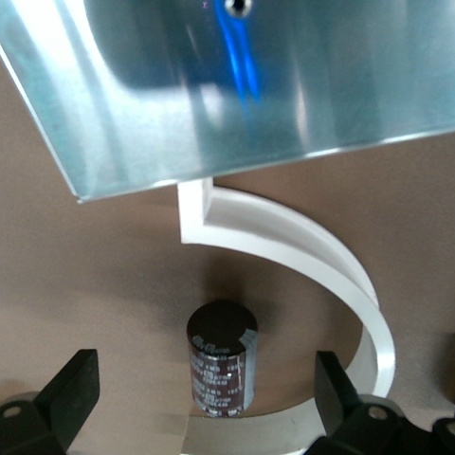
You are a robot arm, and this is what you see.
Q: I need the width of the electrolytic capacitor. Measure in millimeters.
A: 27 mm
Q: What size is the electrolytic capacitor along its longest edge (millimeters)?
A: 54 mm
